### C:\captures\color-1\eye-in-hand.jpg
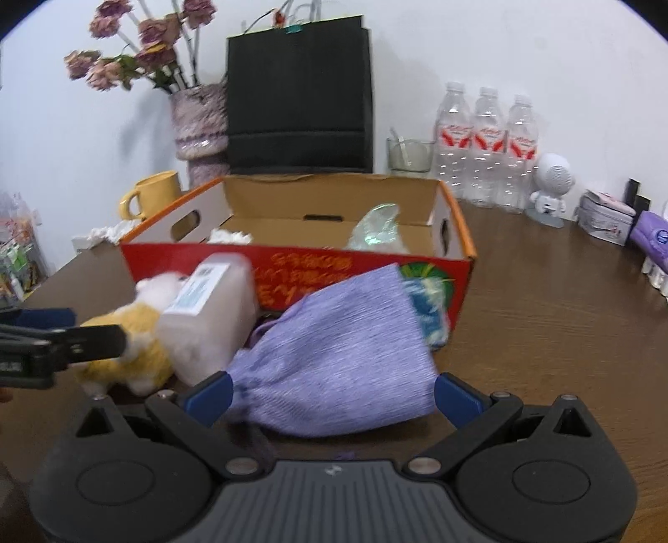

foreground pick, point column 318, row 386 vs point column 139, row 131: point column 318, row 386
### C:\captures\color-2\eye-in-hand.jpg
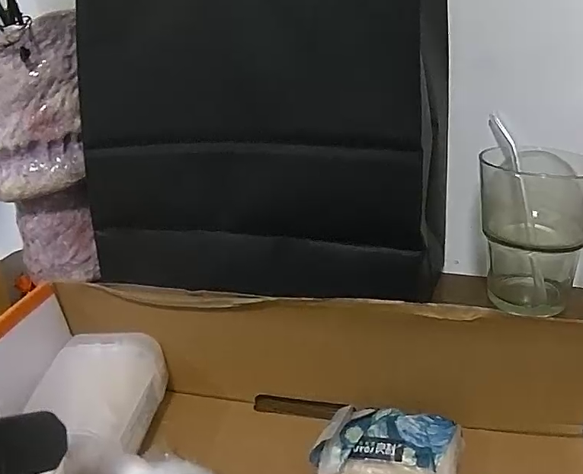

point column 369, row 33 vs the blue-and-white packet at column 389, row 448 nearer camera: the blue-and-white packet at column 389, row 448
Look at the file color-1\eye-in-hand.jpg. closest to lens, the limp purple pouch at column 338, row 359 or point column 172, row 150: the limp purple pouch at column 338, row 359
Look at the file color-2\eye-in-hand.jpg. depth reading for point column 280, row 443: 283 millimetres
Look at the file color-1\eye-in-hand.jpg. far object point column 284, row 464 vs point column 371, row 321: point column 371, row 321
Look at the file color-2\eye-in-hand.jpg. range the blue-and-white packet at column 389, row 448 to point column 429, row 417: 27 millimetres
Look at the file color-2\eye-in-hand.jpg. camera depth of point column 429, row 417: 254 millimetres
